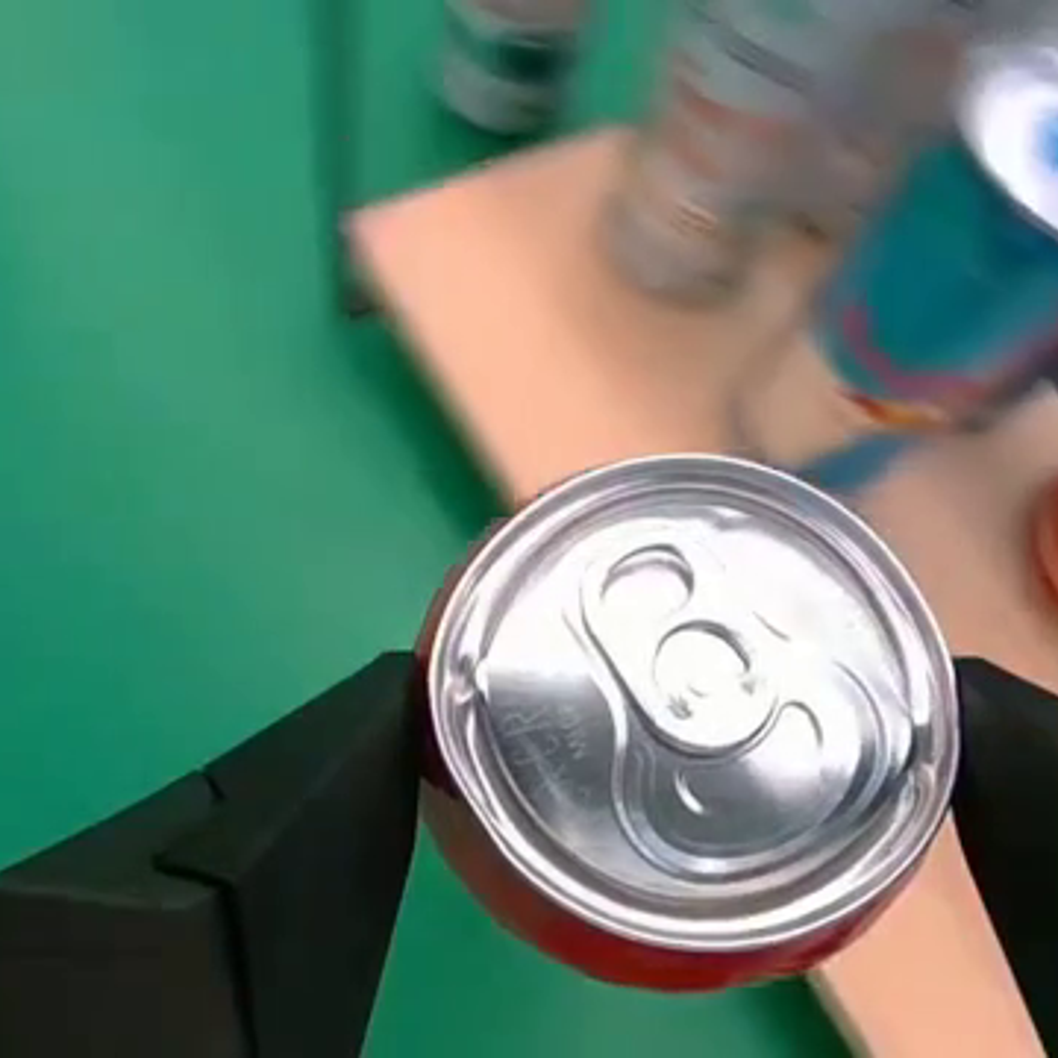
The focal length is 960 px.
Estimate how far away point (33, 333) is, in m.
0.302
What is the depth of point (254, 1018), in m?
0.065
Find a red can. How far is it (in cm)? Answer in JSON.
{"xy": [692, 706], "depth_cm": 9.4}
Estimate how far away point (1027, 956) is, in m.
0.087
